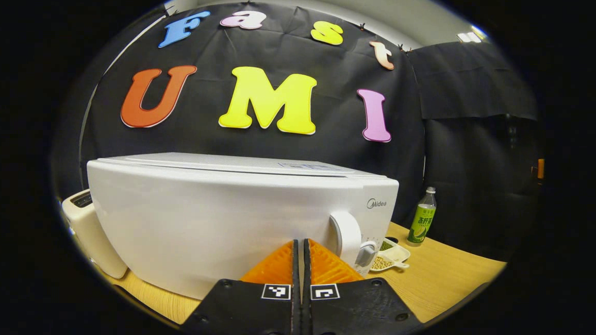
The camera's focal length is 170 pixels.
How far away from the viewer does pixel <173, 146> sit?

About 0.421m

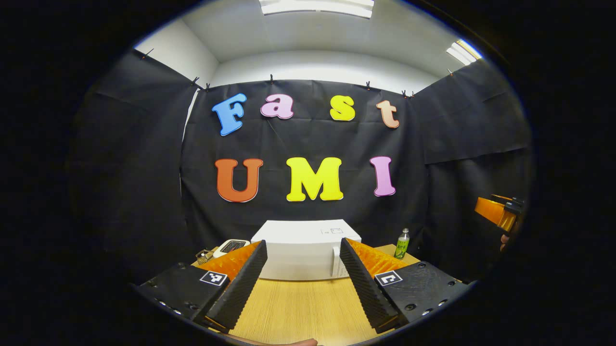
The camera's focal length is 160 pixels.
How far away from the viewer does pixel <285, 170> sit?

About 0.901m

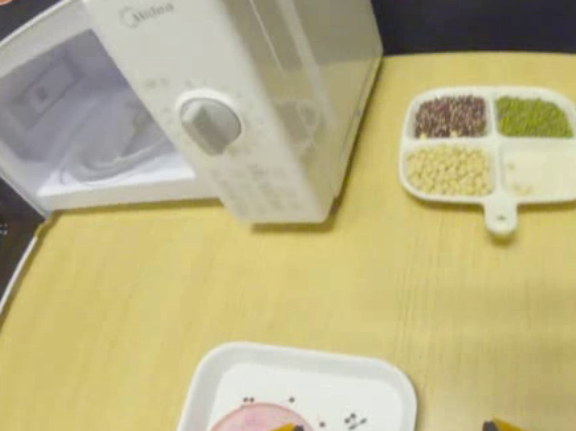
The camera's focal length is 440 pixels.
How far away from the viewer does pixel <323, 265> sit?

About 0.318m

